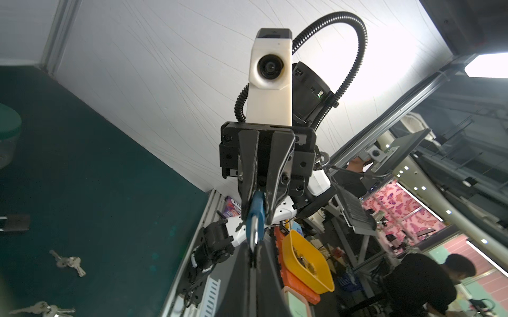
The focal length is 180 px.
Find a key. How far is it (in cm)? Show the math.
Pixel: (75, 261)
Edge pixels: (69, 257), (85, 272)
Apparent size = √((85 − 69)² + (272 − 257)²) = 22 px
Physical size ≈ 4.1 cm
Distance from the camera = focal length × physical size / apparent size = 180 × 4.1 / 22 = 33.5 cm
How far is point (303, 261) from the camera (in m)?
0.78
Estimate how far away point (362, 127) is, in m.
0.67
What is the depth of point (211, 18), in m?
0.57
